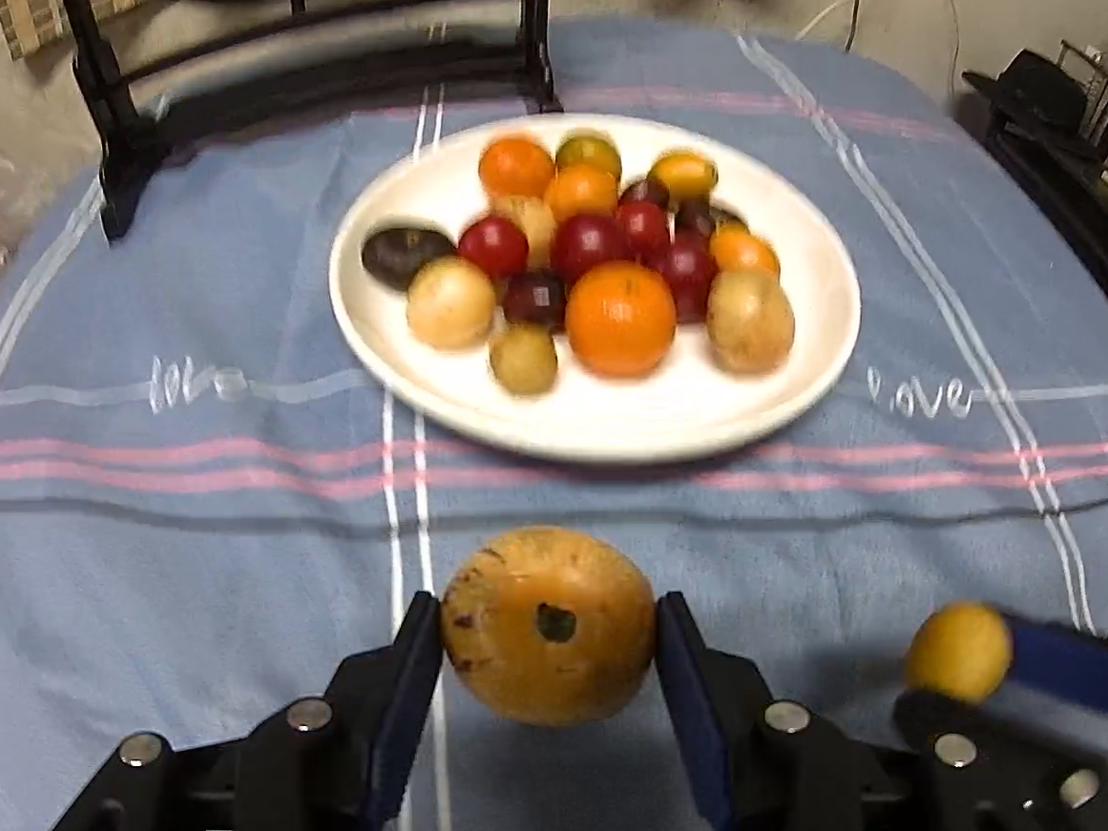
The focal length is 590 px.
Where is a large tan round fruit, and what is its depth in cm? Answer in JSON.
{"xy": [543, 613], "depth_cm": 11.2}
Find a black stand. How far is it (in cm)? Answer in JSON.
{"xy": [140, 144], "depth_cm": 34.4}
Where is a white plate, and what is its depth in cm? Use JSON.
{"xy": [691, 411], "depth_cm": 23.9}
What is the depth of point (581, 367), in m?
0.253
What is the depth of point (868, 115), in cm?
39.0
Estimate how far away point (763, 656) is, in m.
0.193
